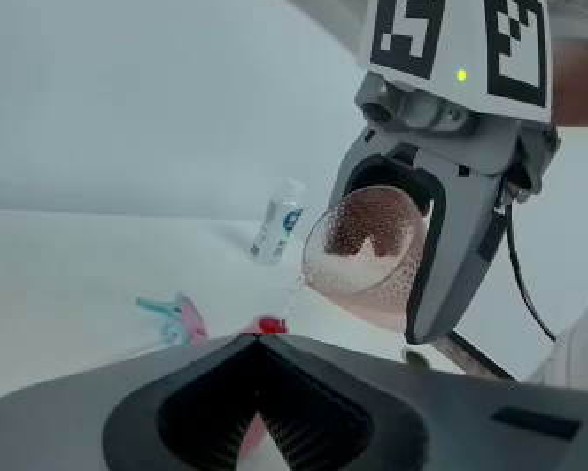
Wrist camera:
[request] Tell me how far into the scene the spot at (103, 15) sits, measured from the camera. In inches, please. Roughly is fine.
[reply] 11 in
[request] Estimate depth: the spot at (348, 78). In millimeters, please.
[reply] 742 mm
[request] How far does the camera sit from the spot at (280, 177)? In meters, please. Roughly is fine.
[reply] 0.78 m
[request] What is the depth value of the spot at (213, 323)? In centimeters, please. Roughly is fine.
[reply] 35 cm
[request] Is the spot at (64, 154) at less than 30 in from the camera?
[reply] yes
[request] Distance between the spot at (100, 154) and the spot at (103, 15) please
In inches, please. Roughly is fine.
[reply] 10 in
